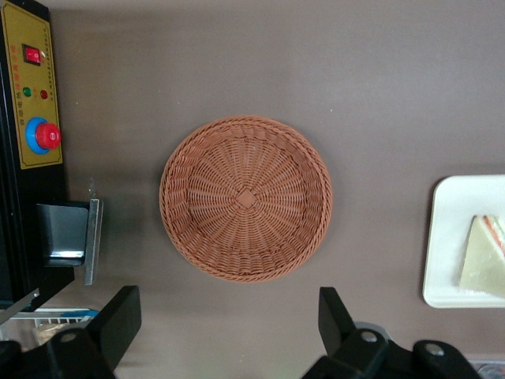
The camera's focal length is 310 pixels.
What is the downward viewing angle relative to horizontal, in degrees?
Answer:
77
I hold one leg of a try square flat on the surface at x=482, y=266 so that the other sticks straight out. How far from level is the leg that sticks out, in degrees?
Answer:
85
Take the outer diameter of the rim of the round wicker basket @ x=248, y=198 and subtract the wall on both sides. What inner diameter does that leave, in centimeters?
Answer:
27.2
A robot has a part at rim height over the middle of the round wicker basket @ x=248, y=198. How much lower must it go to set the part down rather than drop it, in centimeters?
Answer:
4.5
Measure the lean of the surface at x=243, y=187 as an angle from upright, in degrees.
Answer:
89
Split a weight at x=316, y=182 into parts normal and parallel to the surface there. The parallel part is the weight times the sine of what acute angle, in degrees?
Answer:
60
